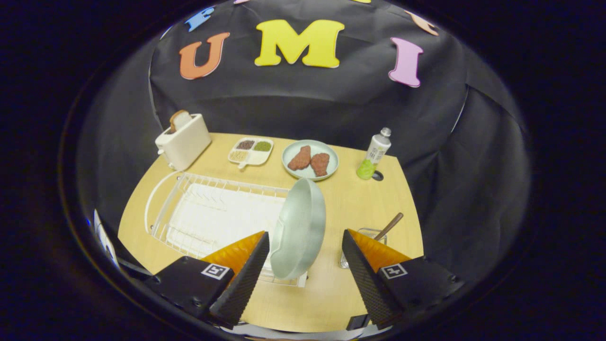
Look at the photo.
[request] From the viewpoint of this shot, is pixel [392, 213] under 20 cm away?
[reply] No.
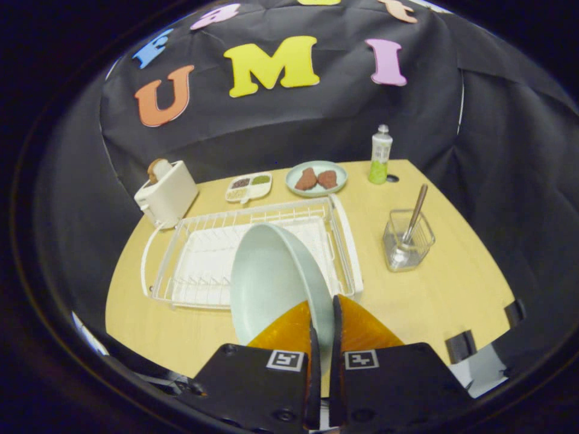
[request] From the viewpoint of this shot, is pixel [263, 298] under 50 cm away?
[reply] Yes.
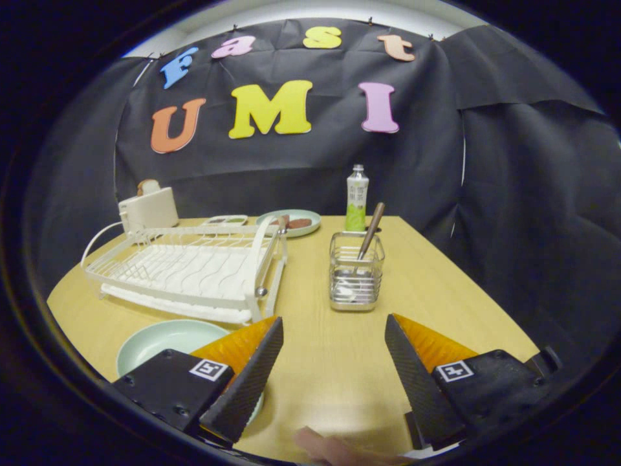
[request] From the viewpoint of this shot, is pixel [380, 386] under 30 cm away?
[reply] Yes.
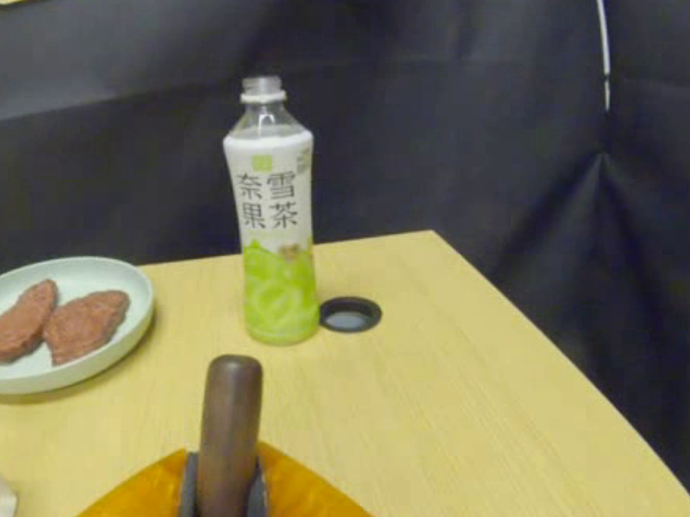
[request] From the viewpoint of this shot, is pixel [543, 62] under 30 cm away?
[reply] No.
